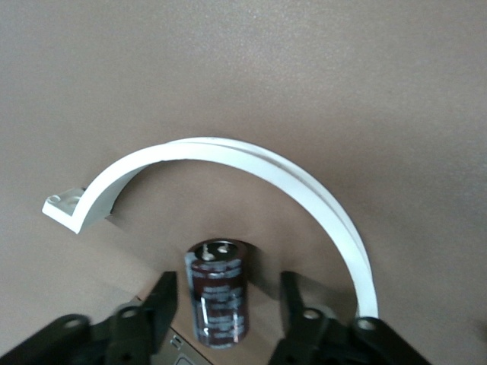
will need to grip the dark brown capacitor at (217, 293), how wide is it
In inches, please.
roughly 1.0 in
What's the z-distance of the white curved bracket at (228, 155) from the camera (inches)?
roughly 4.7 in
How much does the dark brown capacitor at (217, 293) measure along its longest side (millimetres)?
roughly 51 mm
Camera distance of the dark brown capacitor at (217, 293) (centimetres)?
roughly 13.3 cm
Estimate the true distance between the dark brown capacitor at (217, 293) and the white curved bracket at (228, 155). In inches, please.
roughly 2.5 in
